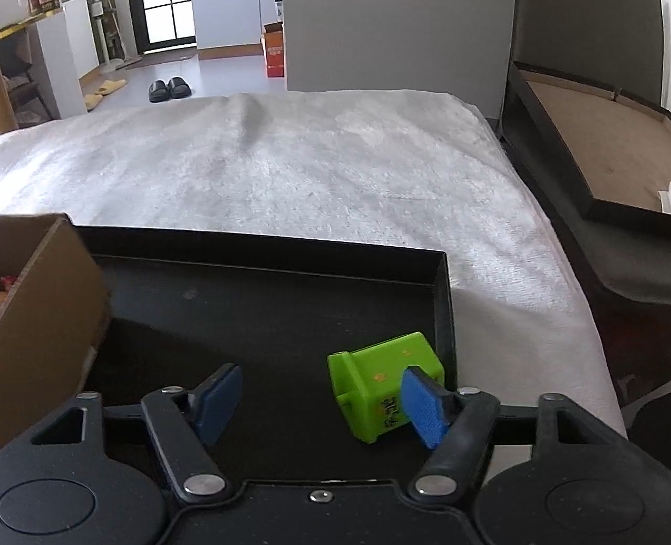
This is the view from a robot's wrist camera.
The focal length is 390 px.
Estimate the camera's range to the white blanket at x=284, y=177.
It's about 0.405 metres away.
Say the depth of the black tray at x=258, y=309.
Estimated at 0.271 metres.
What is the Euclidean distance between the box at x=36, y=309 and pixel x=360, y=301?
My estimate is 0.211 metres.
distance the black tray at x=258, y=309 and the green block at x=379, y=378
~0.117 metres
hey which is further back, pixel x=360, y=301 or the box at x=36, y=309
Pixel x=360, y=301 is further away.
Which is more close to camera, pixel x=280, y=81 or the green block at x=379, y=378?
The green block at x=379, y=378 is closer to the camera.
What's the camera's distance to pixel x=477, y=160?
About 0.416 metres from the camera.
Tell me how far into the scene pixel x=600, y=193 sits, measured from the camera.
Pixel x=600, y=193 sits about 0.402 metres away.
